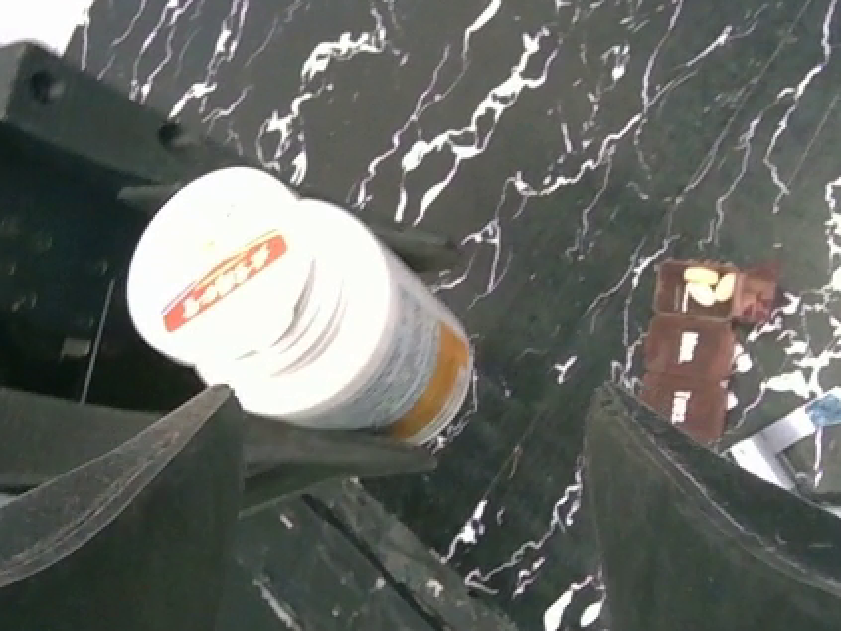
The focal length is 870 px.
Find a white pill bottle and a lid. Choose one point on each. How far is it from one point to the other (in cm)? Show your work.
White pill bottle: pixel (277, 301), depth ≈ 16.0 cm
Lid: pixel (219, 267), depth ≈ 16.5 cm
Offset in the image plane ≈ 1.3 cm
Depth offset = 16.5 - 16.0 = 0.5 cm
Straight-line distance = √(offset in the image plane² + depth offset²) = √(1.3² + 0.5²) = 1.4 cm
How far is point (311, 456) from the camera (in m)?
0.208
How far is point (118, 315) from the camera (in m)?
0.230
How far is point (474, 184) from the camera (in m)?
0.507
